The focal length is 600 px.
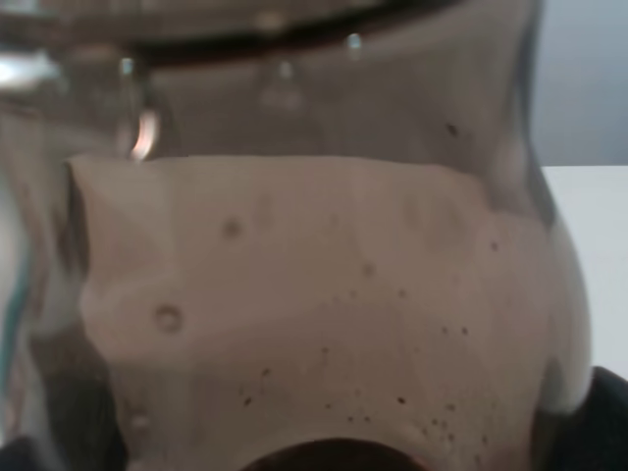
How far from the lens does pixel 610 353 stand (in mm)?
284

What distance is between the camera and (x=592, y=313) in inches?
11.92
